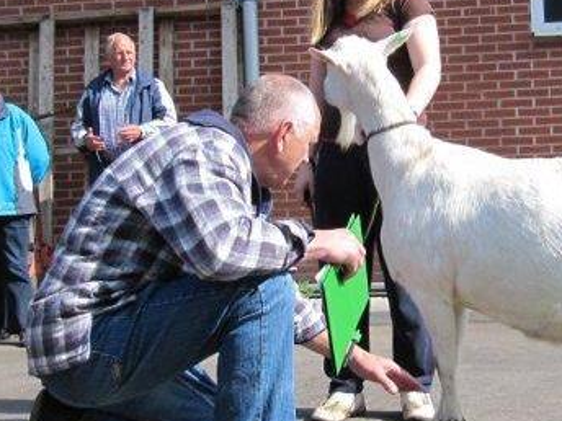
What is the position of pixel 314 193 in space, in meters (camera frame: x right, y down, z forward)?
(0.15, -0.07, 5.46)

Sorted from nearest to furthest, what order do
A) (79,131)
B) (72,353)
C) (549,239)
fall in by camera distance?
(72,353), (549,239), (79,131)

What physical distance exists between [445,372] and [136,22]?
6.12 meters

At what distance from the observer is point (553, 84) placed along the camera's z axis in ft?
31.3

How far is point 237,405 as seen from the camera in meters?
3.50

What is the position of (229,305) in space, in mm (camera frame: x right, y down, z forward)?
(-144, 269, 3519)

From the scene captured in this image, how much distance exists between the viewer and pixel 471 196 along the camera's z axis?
4.46 metres

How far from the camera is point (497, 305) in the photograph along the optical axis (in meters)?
4.44

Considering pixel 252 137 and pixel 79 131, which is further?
pixel 79 131

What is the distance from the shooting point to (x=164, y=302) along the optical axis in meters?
3.55

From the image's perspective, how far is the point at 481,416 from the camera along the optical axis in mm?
5235

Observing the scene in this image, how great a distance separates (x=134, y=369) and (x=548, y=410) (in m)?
2.34

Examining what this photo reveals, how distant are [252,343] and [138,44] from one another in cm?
679

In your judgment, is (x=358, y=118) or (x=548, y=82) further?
(x=548, y=82)

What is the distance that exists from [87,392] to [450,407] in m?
1.58

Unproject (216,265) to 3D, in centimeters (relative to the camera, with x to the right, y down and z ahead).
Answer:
(-17, 15, 337)

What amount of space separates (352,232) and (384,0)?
5.10 ft

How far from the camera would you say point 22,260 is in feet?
27.6

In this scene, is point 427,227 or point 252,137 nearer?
point 252,137

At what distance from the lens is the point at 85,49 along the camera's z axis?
397 inches

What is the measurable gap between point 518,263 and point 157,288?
54.6 inches

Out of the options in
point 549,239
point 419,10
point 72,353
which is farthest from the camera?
point 419,10

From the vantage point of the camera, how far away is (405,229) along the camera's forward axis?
15.0 ft
